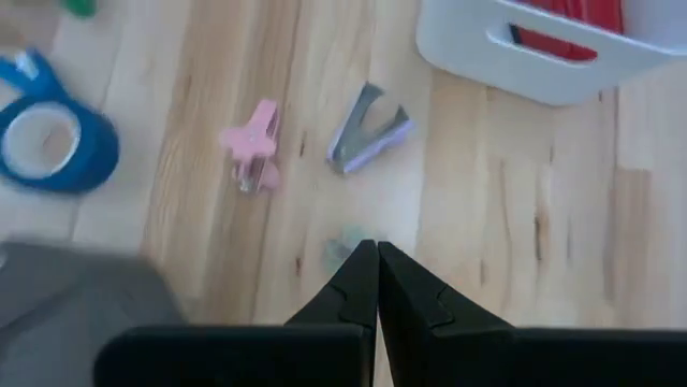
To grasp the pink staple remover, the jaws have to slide left.
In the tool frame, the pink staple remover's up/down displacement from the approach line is 1.7 cm up.
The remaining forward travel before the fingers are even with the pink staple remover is 9.9 cm.
